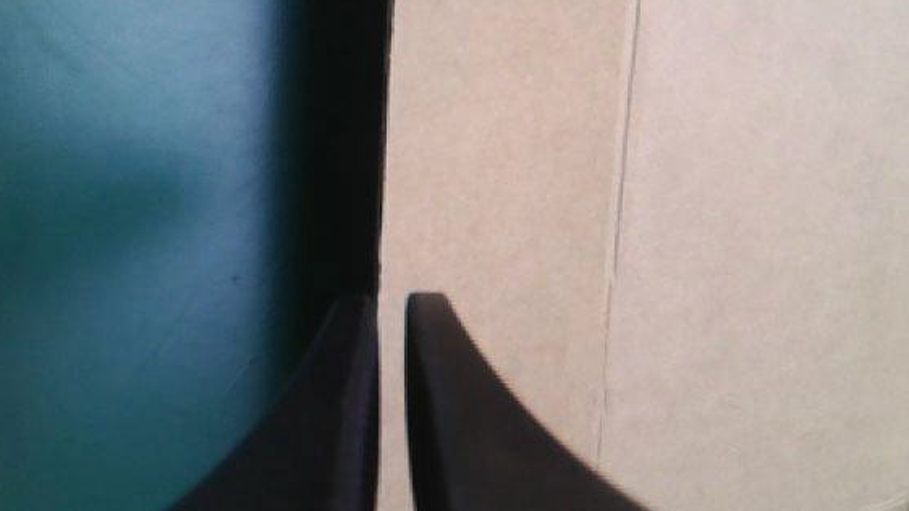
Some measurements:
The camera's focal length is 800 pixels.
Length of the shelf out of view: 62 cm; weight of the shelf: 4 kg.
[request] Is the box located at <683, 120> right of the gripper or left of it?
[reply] Right.
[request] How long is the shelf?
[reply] 62 cm
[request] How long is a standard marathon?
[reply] A standard marathon is about 42.2 kilometres long.
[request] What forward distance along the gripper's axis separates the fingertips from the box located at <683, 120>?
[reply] 12.5 cm.
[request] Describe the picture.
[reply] Two dark gripper fingers point toward the edge of a creased, tan cardboard surface, with a dark shadow and a blue-green surface to its left.
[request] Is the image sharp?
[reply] No, it looks somewhat soft and grainy, and the gripper tips are blurry.
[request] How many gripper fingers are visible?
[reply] Two
